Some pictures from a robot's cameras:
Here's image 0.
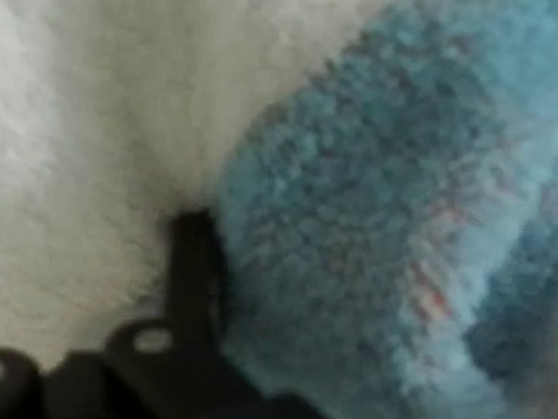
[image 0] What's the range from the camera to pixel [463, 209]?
Measured from the camera, pixel [463, 209] is 13.2 cm away.
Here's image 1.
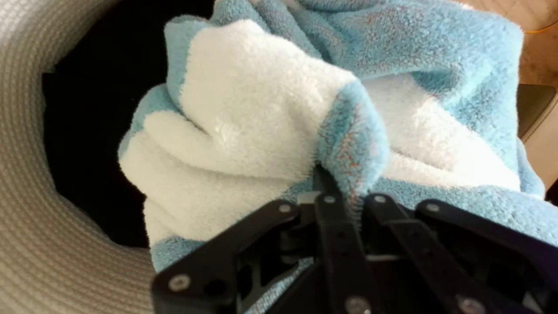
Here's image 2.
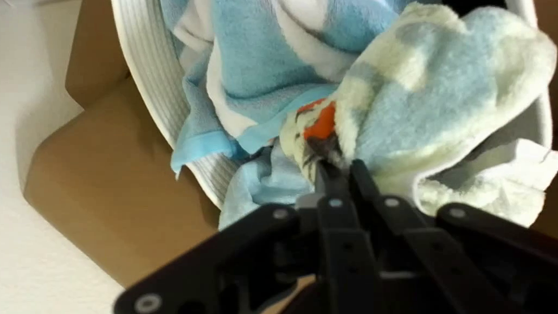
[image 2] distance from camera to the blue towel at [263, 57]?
Measured from the camera, the blue towel at [263, 57] is 33.7 cm away.
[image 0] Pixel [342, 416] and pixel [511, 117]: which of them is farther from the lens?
When pixel [342, 416] and pixel [511, 117] are compared by camera distance, the farther is pixel [342, 416].
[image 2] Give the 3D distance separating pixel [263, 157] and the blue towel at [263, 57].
The straight-line distance between pixel [263, 157] and the blue towel at [263, 57] is 16.9 cm.
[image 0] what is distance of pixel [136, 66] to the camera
In camera coordinates, pixel [136, 66] has a depth of 14.2 cm.
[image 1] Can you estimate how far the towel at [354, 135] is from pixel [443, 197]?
Pixel [443, 197] and the towel at [354, 135] sit about 4.9 cm from each other.
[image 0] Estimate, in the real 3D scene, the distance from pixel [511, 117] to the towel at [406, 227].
The towel at [406, 227] lies at a distance from pixel [511, 117] of about 2.0 cm.
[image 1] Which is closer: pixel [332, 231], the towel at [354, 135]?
Between pixel [332, 231] and the towel at [354, 135], the one more in the foreground is pixel [332, 231].
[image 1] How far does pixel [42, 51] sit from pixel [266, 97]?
The distance separating pixel [266, 97] and pixel [42, 51] is roughly 33.7 cm.
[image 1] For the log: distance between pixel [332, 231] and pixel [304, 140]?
The estimated distance from pixel [304, 140] to pixel [332, 231] is 4.9 cm.
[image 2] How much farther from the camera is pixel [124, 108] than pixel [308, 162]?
Relative to the camera, pixel [124, 108] is deeper than pixel [308, 162] by 36.7 cm.
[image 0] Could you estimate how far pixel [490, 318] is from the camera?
From where the picture was taken, pixel [490, 318] is about 15.3 cm away.
